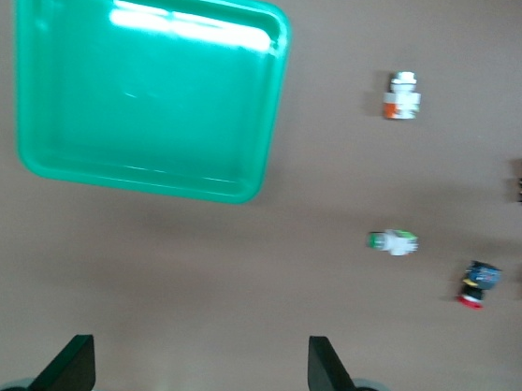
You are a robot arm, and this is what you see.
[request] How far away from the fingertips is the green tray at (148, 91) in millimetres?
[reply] 407mm
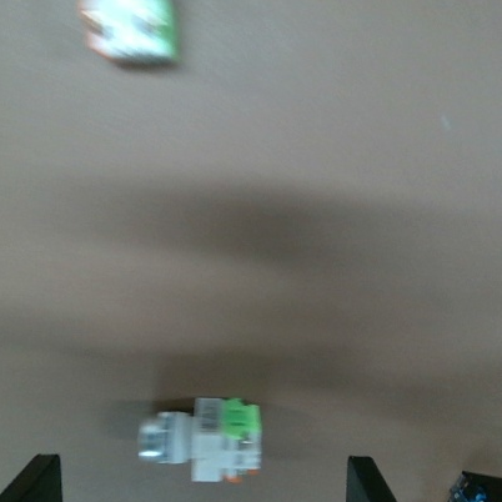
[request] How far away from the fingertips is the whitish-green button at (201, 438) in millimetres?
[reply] 92mm
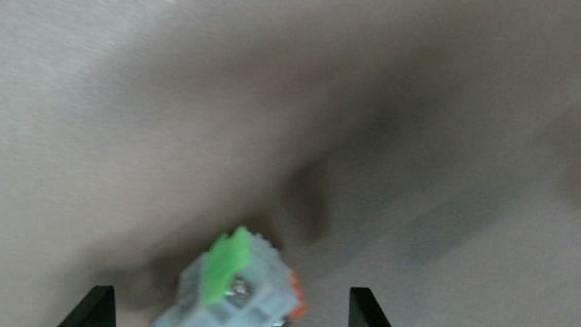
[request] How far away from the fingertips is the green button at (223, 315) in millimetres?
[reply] 41mm
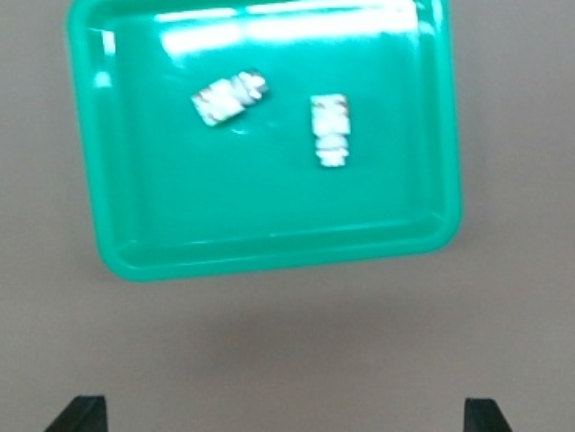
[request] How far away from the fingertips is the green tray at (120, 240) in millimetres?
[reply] 426mm
